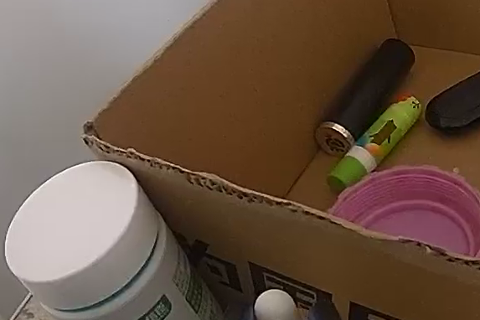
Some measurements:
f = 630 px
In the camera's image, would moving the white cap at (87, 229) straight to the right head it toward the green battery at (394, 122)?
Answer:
yes
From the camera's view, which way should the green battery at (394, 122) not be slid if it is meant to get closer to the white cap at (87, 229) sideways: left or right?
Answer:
right
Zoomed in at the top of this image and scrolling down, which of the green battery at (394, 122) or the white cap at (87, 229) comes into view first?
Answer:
the green battery
